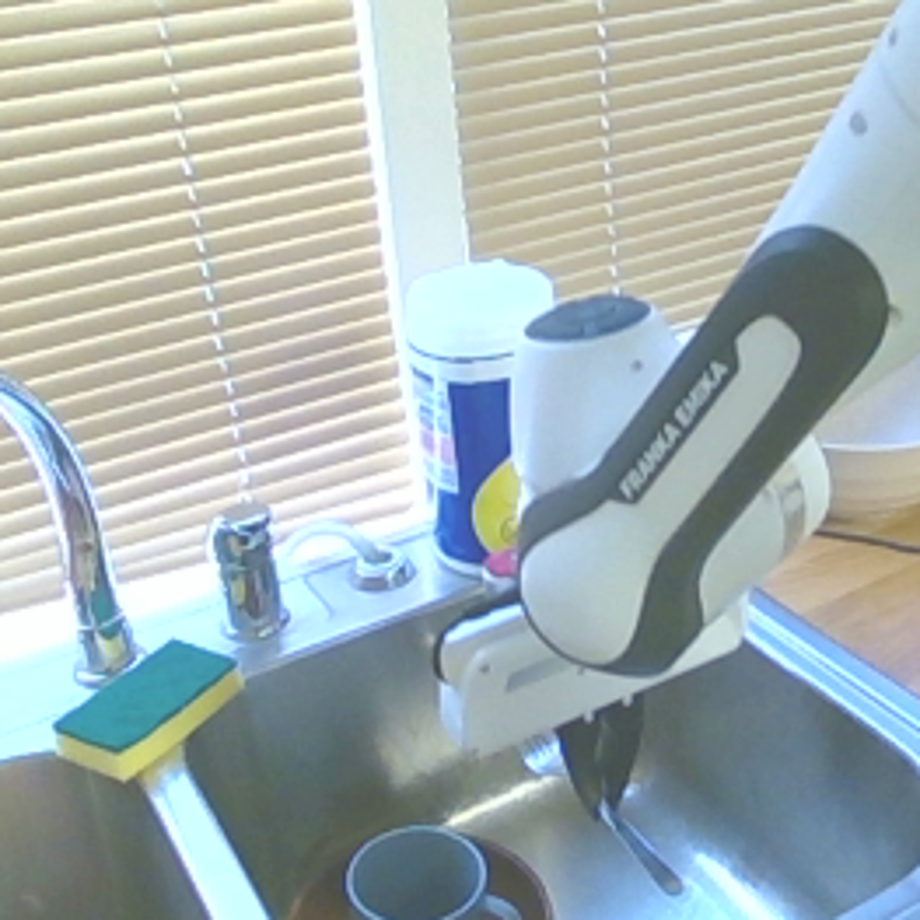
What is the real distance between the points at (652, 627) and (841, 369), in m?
0.16
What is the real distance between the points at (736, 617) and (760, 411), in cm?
33.6
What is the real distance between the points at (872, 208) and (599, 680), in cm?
39.6
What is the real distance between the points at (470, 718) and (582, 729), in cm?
9.0
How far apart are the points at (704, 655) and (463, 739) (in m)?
0.17
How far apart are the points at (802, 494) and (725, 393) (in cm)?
15.1
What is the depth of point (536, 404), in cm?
71.7
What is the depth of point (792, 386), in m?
0.53
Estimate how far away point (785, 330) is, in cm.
53.0
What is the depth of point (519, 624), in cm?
77.9
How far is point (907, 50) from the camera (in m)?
0.50
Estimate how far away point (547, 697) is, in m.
0.80
